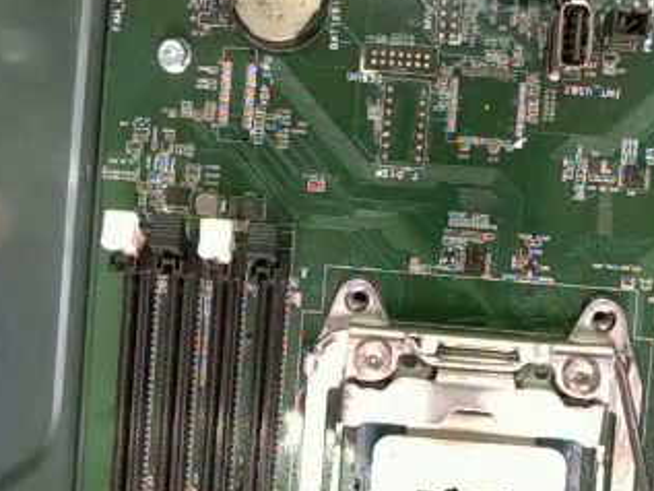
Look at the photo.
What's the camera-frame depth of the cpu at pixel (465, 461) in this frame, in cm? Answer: about 17.8 cm
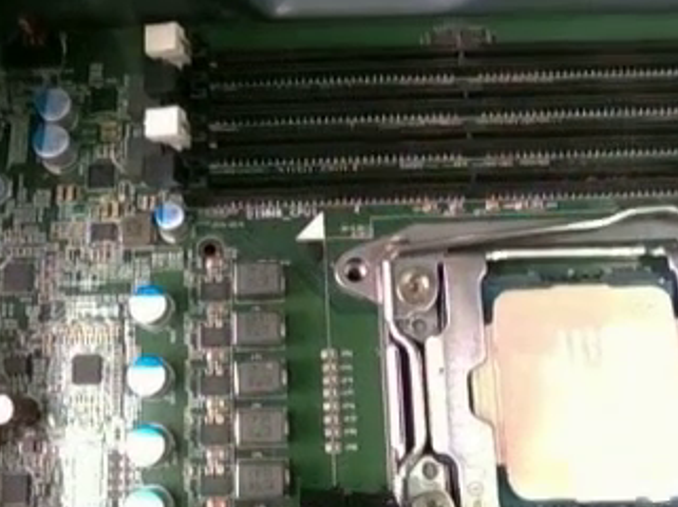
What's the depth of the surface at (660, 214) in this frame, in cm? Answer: about 19.0 cm
